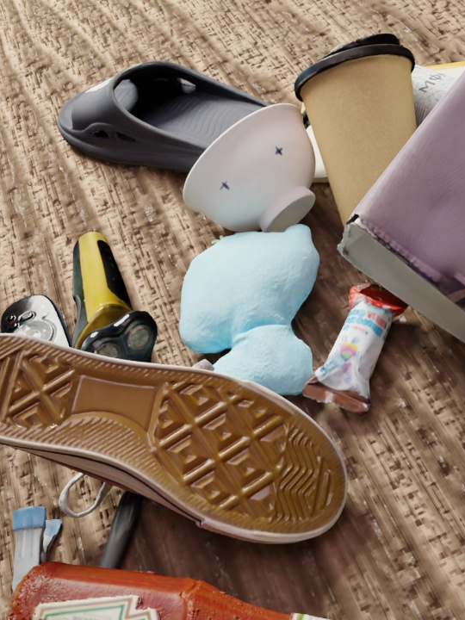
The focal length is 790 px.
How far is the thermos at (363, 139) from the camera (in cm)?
59.7
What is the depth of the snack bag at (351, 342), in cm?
54.0
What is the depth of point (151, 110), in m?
0.704
